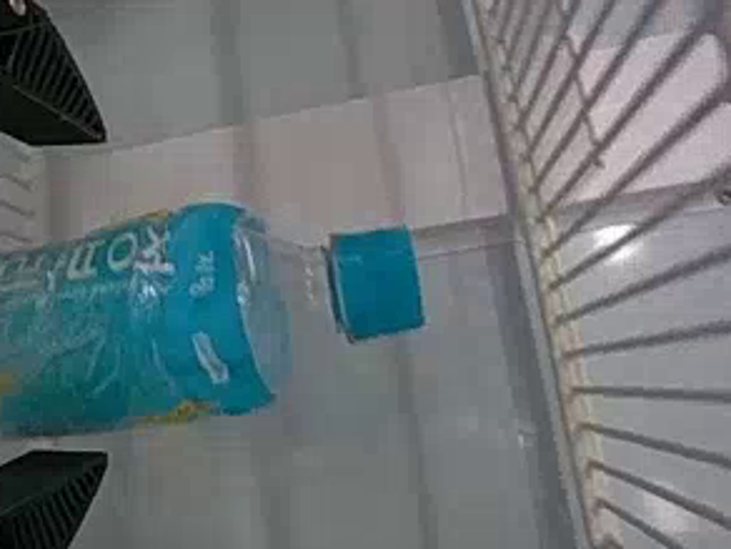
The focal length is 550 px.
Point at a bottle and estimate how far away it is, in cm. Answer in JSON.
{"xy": [121, 327], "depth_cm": 13.7}
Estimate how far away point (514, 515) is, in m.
0.281
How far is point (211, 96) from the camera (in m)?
0.343
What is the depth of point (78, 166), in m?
0.337
